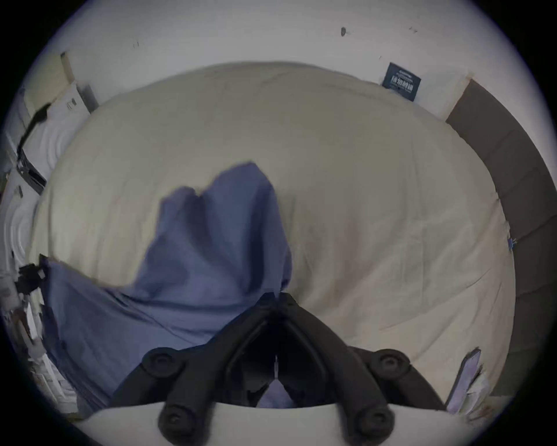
how about pixel (277, 172), is it farther than 8 cm from the camera
Yep
closer to camera: pixel (185, 143) or pixel (292, 93)?
Pixel (185, 143)
Find the difference in distance from the camera, pixel (340, 148) versus pixel (402, 289). Roughly is fine.
Around 7 cm
